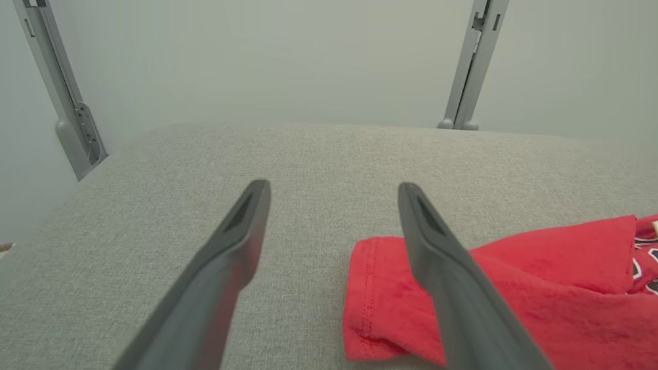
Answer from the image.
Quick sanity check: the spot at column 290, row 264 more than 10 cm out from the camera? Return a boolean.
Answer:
true
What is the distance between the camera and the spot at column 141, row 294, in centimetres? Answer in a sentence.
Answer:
Relative to the camera, the spot at column 141, row 294 sits at a depth of 24 cm.
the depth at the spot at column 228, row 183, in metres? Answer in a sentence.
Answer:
The camera sees the spot at column 228, row 183 at a depth of 0.35 m.
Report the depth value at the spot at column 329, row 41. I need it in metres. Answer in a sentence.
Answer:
The z-distance from the camera to the spot at column 329, row 41 is 0.75 m.
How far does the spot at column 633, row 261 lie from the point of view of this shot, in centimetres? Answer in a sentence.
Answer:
The camera is separated from the spot at column 633, row 261 by 25 cm.
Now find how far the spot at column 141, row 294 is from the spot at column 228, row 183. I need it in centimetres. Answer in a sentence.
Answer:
The spot at column 228, row 183 and the spot at column 141, row 294 are 14 cm apart.
